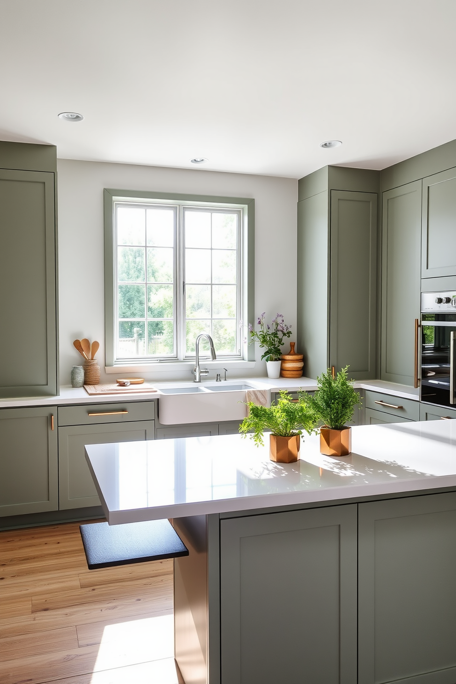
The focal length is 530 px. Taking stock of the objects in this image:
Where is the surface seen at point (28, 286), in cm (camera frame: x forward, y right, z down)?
(364, -137, -38)

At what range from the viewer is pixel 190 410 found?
3791 millimetres

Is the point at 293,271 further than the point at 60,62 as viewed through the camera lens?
Yes

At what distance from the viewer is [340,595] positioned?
169 centimetres

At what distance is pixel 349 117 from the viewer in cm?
322

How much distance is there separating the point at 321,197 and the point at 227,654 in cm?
359

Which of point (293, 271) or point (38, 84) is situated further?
point (293, 271)

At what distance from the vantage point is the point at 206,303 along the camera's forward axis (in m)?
4.65

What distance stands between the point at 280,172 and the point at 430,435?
116 inches

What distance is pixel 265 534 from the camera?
1.59m

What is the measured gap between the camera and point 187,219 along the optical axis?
4.55 m

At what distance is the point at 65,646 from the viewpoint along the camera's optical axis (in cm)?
230

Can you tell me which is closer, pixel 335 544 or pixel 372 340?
pixel 335 544

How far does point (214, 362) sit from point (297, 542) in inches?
117

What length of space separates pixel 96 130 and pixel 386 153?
6.87ft

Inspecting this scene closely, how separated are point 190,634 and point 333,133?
303 cm

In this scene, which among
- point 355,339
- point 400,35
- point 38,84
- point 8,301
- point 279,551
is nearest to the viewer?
point 279,551

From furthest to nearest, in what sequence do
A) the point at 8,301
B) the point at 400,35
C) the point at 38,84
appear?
1. the point at 8,301
2. the point at 38,84
3. the point at 400,35

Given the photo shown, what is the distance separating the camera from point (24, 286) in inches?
143

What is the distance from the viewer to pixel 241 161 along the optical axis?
13.6ft

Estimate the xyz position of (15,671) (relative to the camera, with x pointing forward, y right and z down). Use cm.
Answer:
(214, -86, 134)

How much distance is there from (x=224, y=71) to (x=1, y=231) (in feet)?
6.19

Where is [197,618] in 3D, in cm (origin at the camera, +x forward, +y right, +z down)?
(172, -10, 90)
